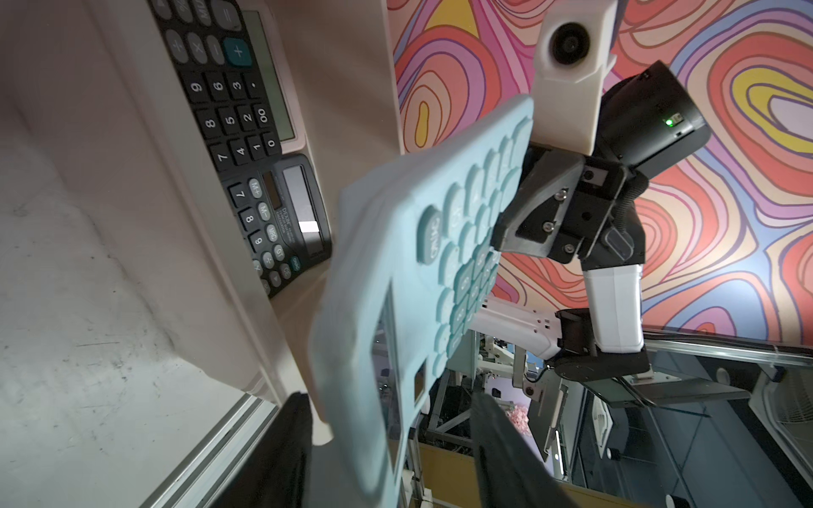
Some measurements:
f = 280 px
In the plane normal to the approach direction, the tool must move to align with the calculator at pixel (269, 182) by 5.0 inches left and 0.9 inches up.
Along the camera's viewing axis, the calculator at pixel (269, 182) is 10.3 inches out.
